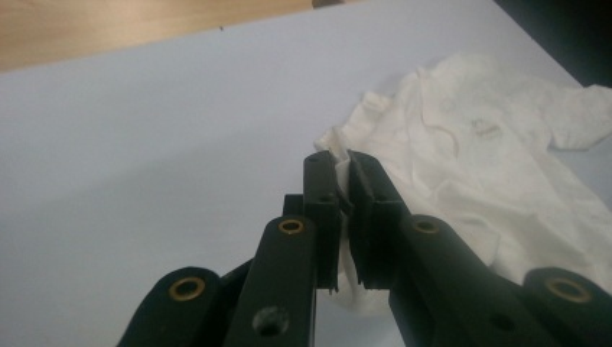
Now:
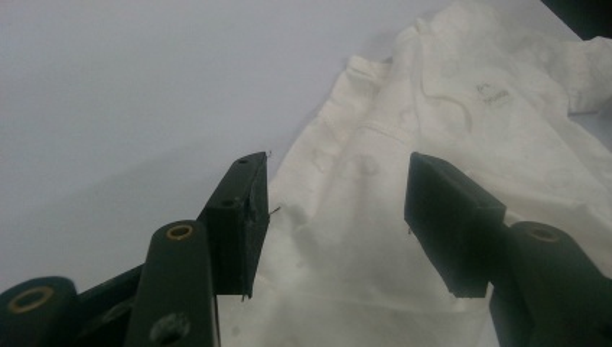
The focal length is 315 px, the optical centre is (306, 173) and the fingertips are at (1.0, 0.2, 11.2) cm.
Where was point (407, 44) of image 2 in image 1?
[407, 85]
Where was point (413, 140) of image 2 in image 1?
[403, 154]
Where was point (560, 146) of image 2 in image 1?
[538, 174]
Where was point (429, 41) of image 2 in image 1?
[428, 83]
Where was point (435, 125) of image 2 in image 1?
[429, 148]
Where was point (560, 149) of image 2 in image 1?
[537, 176]
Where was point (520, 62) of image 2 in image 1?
[514, 104]
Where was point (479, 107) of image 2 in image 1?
[469, 138]
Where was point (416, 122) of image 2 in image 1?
[407, 141]
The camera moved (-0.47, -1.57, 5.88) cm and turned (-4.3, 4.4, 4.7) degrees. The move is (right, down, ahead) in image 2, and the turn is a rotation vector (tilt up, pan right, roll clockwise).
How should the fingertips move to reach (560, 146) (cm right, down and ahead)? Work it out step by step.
Same point in image 1: (538, 174)
Lens distortion: small
Corrected for the turn = (538, 174) rotated by (4.3, -4.4, -4.7) degrees = (502, 134)
Disparity in x = 502 - 560 = -58 px
Pixels from centre = 502 - 306 = 196 px
Depth = (focal length × move right - pixels from centre × move ahead) / disparity = (315 × (-0.47) - 196 × 5.88) / (-58) = (-148.05 - 1152.48) / (-58) = -1300.53 / (-58) = 22.4 cm
Right of the camera ≈ 18.4 cm
Down from the camera ≈ -1.9 cm
From the fingertips = (right, down, depth) - fingertips = (18.4, -1.9, 22.4) - (1.0, 0.2, 11.2) = (17.4, -2.1, 11.2) cm
If I closed now, would that point be between the fingertips? no
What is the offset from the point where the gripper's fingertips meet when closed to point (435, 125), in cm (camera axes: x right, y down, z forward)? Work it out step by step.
Same point in image 1: (429, 148)
Lens distortion: small
Corrected for the turn = (429, 148) rotated by (4.3, -4.4, -4.7) degrees = (400, 116)
Disparity in x = 400 - 435 = -35 px
Pixels from centre = 400 - 306 = 94 px
Depth = (focal length × move right - pixels from centre × move ahead) / disparity = (315 × (-0.47) - 94 × 5.88) / (-35) = (-148.05 - 552.72) / (-35) = -700.77 / (-35) = 20.0 cm
Right of the camera = (x - centre x) × depth / focal length = (435 - 306) × 20.0 / 315 = 8.2 cm
Down from the camera = (y - centre y) × depth / focal length = (125 - 173) × 20.0 / 315 = -3.0 cm
From the fingertips = (right, down, depth) - fingertips = (8.2, -3.0, 20.0) - (1.0, 0.2, 11.2) = (7.2, -3.2, 8.8) cm
If I closed now, would that point be between the fingertips? no
